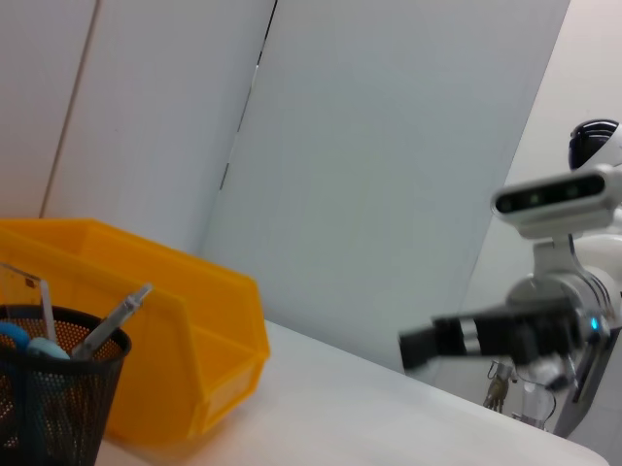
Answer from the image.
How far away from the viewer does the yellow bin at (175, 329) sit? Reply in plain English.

Along the camera's viewing axis, the yellow bin at (175, 329) is 16.0 inches out.

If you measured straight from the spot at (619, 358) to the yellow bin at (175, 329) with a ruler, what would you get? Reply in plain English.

Straight-line distance, the spot at (619, 358) to the yellow bin at (175, 329): 72.2 inches.

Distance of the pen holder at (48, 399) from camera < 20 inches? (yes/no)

Yes

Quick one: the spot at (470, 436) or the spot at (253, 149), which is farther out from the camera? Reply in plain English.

Comparing the spot at (470, 436) and the spot at (253, 149), the more distant object is the spot at (253, 149).

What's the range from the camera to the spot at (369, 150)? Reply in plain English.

The spot at (369, 150) is at a depth of 33.5 inches.

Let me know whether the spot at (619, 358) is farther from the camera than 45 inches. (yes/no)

Yes

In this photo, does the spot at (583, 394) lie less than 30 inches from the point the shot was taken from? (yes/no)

No

